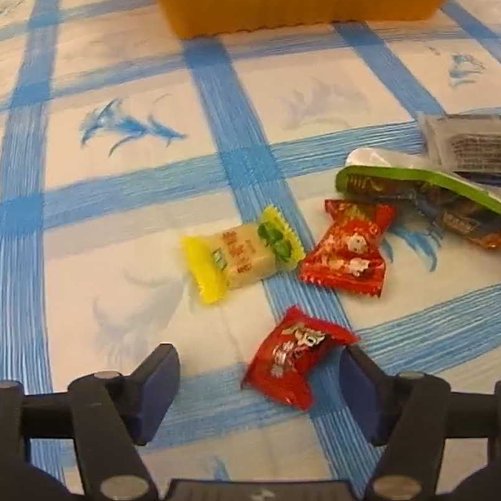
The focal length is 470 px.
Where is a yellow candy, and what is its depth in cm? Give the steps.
Location: (237, 253)
Edges: (189, 274), (294, 231)
Size in the image = sqrt((294 - 189)^2 + (274 - 231)^2) = 113 px
Physical size ≈ 4.7 cm
Depth = focal length * physical size / size in the image = 470 * 4.7 / 113 = 19.5 cm
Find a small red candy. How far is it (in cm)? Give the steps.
Location: (296, 356)
Edges: (269, 399), (324, 321)
Size in the image = sqrt((324 - 269)^2 + (399 - 321)^2) = 95 px
Physical size ≈ 3.5 cm
Depth = focal length * physical size / size in the image = 470 * 3.5 / 95 = 17.3 cm
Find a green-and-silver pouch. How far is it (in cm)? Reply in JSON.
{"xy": [449, 206], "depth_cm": 19.5}
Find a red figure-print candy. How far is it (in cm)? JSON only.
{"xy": [349, 250], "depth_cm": 18.4}
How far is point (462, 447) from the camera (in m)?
0.145
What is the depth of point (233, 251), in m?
0.187
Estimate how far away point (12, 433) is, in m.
0.070
